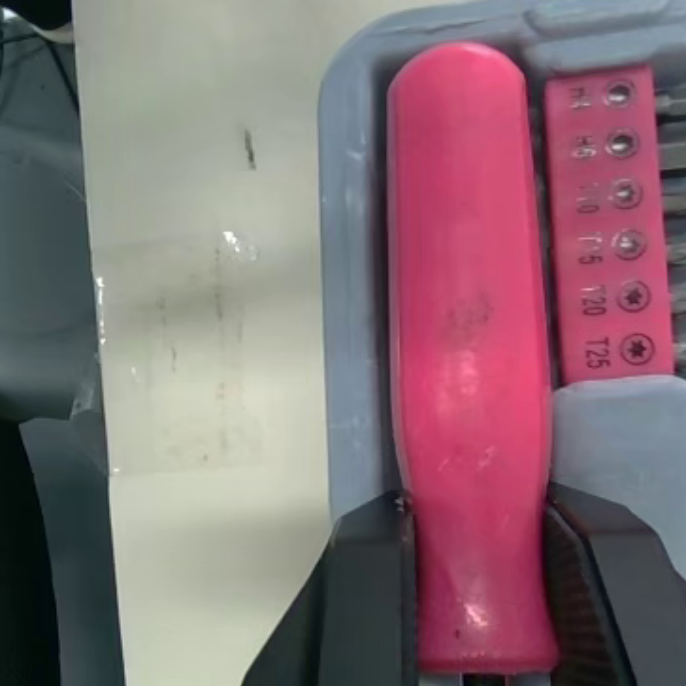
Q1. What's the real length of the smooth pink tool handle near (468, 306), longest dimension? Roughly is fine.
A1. The real-world length of the smooth pink tool handle near (468, 306) comes to approximately 85 millimetres.

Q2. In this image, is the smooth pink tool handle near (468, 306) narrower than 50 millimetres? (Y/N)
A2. Y

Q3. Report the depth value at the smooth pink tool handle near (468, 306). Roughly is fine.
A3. The scene depth at the smooth pink tool handle near (468, 306) is 96 millimetres.

